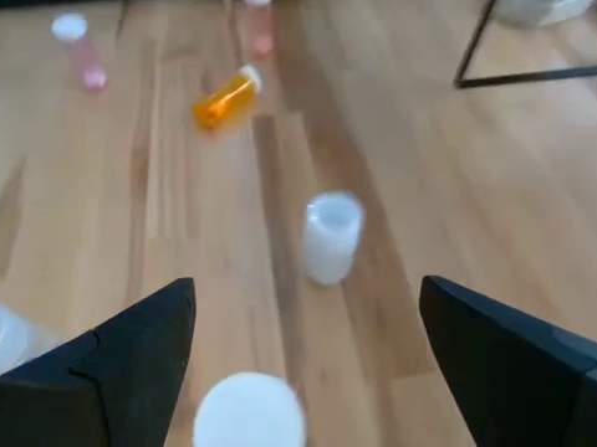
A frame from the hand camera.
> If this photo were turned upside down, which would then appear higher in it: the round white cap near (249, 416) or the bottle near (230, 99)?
the round white cap
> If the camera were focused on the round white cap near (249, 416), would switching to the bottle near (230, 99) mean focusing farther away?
yes
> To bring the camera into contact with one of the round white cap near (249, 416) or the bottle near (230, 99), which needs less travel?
the round white cap
